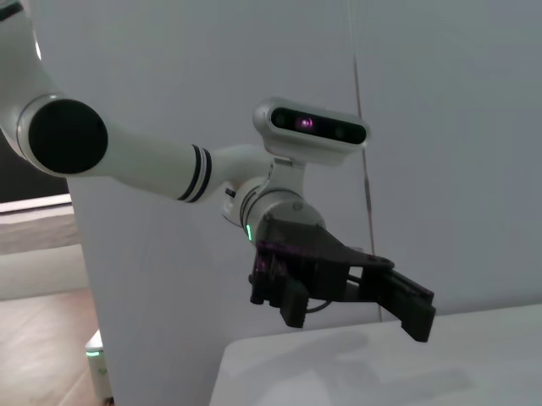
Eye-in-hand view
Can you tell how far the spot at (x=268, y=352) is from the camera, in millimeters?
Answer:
Around 715 mm.
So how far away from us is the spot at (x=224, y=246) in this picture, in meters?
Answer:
0.714 m.
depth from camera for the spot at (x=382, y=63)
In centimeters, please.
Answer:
Its depth is about 66.2 cm.
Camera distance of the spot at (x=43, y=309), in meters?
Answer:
About 2.482 m from the camera.
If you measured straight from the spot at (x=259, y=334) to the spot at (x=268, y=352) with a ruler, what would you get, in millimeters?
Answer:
About 44 mm apart.
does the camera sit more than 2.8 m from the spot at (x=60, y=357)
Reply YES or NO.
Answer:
NO
